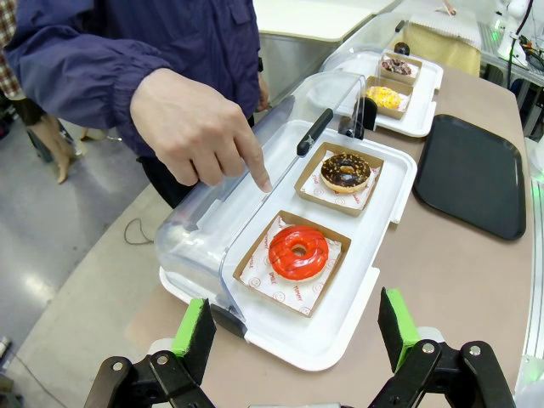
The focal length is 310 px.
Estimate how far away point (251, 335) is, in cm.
39.0
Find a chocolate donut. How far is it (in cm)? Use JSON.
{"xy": [344, 172], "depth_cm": 56.2}
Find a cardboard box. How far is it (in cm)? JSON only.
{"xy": [293, 220], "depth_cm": 50.6}
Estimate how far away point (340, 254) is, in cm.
46.9
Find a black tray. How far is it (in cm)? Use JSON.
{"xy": [469, 178], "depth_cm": 57.1}
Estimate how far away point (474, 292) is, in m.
0.419
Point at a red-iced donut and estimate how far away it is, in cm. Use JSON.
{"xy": [299, 248], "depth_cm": 47.7}
